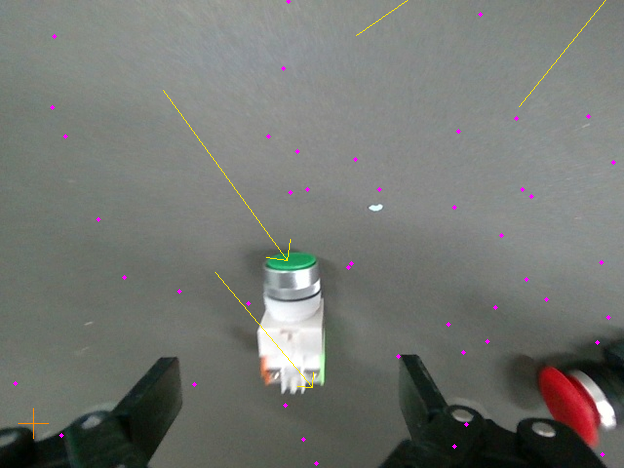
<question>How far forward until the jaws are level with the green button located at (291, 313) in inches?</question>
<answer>roughly 0.7 inches</answer>
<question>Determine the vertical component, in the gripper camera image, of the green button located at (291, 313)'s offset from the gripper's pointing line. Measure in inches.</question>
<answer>up by 1.0 inches</answer>
